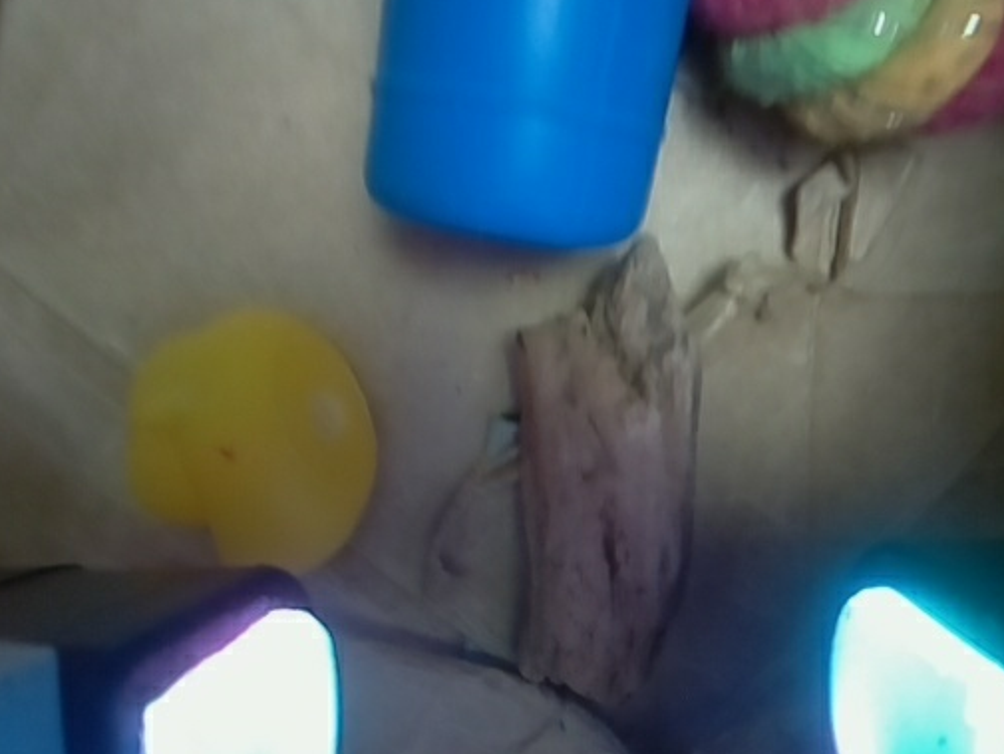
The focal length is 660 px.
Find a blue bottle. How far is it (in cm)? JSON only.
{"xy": [535, 4], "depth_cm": 6.0}
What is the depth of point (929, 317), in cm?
10.1
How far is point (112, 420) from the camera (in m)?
0.09
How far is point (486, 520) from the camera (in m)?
0.10
